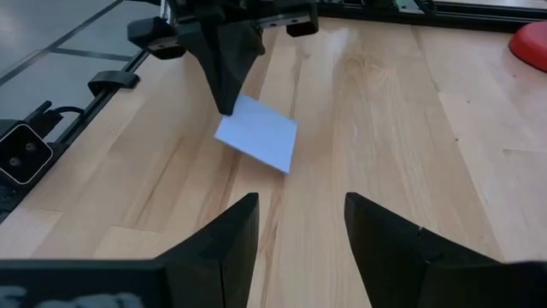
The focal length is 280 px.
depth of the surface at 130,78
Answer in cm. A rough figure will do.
about 36 centimeters
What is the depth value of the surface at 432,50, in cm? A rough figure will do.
about 45 centimeters
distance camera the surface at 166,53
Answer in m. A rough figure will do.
about 0.31 meters
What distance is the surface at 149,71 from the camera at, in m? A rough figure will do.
about 0.39 meters
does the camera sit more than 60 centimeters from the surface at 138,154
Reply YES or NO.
NO
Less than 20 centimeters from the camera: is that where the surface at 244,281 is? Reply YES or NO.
YES
